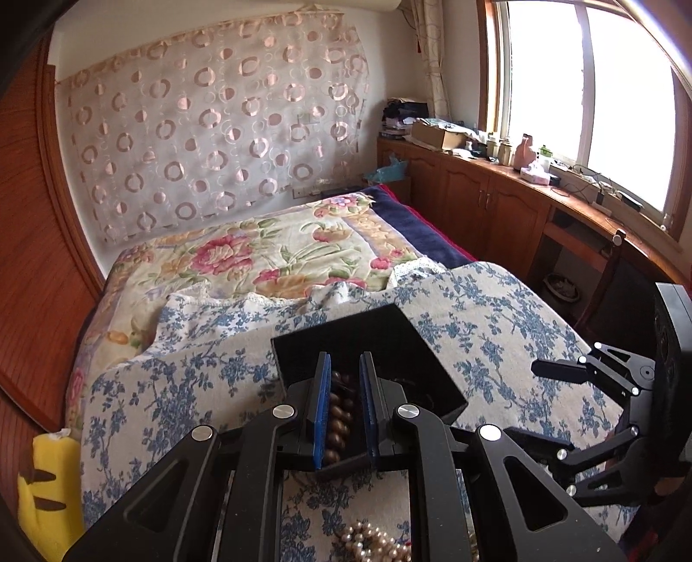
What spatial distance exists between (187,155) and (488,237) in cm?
201.7

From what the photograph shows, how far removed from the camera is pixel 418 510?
42 millimetres

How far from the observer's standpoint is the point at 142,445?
0.186m

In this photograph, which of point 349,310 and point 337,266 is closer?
point 349,310

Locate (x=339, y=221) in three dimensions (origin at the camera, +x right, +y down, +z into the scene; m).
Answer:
(-0.027, -0.326, 1.169)

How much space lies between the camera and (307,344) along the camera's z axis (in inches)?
9.69

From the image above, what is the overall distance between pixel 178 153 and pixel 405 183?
5.354 feet

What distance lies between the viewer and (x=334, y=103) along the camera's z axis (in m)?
1.613

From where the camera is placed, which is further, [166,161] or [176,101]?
[166,161]

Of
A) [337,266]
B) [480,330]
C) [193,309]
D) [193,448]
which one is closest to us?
[193,448]

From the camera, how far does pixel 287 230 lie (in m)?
1.129

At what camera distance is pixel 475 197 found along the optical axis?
1.331m

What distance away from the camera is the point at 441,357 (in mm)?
279

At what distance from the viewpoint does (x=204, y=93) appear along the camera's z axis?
1.204 m

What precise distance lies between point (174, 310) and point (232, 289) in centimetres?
21.1

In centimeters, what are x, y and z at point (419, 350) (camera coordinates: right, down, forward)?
(6.7, 5.1, 23.3)

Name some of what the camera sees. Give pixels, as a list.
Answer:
- wooden bead bracelet (340, 411)

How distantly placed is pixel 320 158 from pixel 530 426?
2.069 metres
